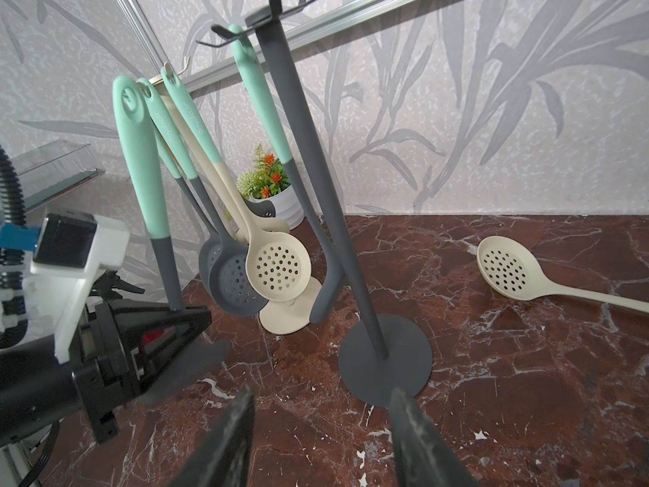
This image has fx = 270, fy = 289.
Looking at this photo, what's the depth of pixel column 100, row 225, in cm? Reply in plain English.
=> From where the picture was taken, pixel column 100, row 225 is about 18.1 cm away.
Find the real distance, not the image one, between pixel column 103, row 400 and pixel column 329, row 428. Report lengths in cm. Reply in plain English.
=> The distance of pixel column 103, row 400 from pixel column 329, row 428 is about 27.9 cm.
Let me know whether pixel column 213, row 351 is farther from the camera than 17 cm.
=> Yes.
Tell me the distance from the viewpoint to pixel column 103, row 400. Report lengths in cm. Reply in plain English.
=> Measured from the camera, pixel column 103, row 400 is 18.0 cm away.
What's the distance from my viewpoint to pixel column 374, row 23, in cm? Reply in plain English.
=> The image puts pixel column 374, row 23 at a depth of 48.2 cm.
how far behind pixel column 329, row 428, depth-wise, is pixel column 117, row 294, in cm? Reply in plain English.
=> Along the optical axis, pixel column 117, row 294 lies beyond pixel column 329, row 428 by 18.4 cm.
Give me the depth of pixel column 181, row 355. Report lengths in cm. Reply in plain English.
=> Relative to the camera, pixel column 181, row 355 sits at a depth of 25.6 cm.
